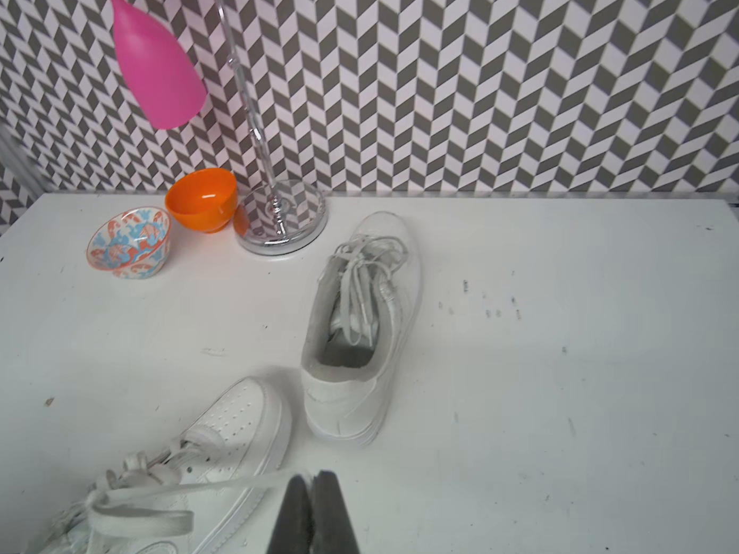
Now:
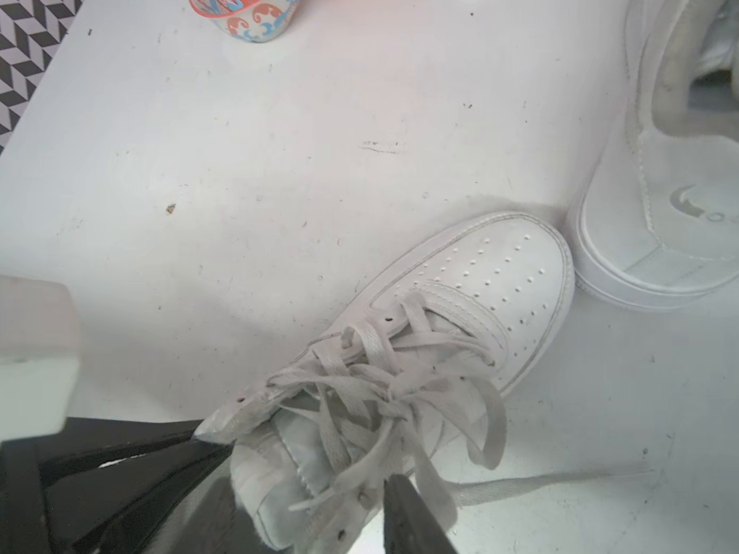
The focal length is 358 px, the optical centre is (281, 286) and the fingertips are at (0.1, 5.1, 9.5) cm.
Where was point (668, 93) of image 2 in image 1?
[308, 343]
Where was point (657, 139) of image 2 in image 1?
[301, 365]
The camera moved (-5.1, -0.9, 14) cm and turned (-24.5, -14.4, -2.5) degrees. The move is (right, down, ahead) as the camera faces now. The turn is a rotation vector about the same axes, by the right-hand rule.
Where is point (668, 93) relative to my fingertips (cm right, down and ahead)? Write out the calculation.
Same point in image 1: (308, 343)
Lens distortion: small
Corrected for the turn = (308, 343) rotated by (24.5, 14.4, 2.5) degrees = (406, 188)
Disparity in x = 406 - 668 = -262 px
Pixels from centre = 406 - 281 = 125 px
Depth = (focal length * move right - pixels from centre * move ahead) / disparity = (358 * (-5.1) - 125 * 14) / (-262) = (-1825.8 - 1750) / (-262) = -3575.8 / (-262) = 13.6 cm
Right of the camera ≈ 14.7 cm
Down from the camera ≈ -6.9 cm
From the fingertips = (right, down, depth) - fingertips = (14.7, -6.9, 13.6) - (0.1, 5.1, 9.5) = (14.6, -12.0, 4.1) cm
Between the fingers? no
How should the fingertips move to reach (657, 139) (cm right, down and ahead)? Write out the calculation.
Same point in image 1: (301, 365)
Lens distortion: small
Corrected for the turn = (301, 365) rotated by (24.5, 14.4, 2.5) degrees = (396, 212)
Disparity in x = 396 - 657 = -261 px
Pixels from centre = 396 - 281 = 115 px
Depth = (focal length * move right - pixels from centre * move ahead) / disparity = (358 * (-5.1) - 115 * 14) / (-261) = (-1825.8 - 1610) / (-261) = -3435.8 / (-261) = 13.2 cm
Right of the camera ≈ 13.9 cm
Down from the camera ≈ -5.1 cm
From the fingertips = (right, down, depth) - fingertips = (13.9, -5.1, 13.2) - (0.1, 5.1, 9.5) = (13.8, -10.2, 3.7) cm
Between the fingers? no
